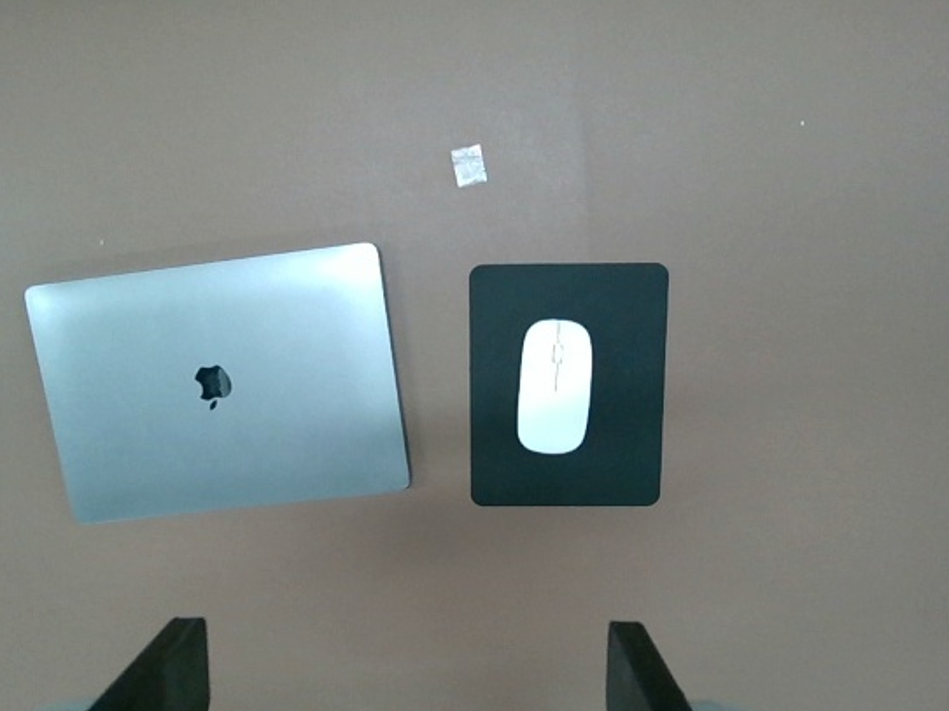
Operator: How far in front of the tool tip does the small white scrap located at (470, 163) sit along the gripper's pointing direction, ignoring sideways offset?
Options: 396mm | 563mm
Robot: 396mm
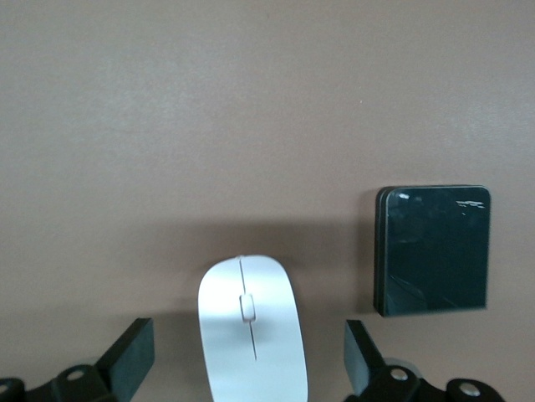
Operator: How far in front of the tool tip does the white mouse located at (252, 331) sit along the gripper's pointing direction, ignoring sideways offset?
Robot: 22mm
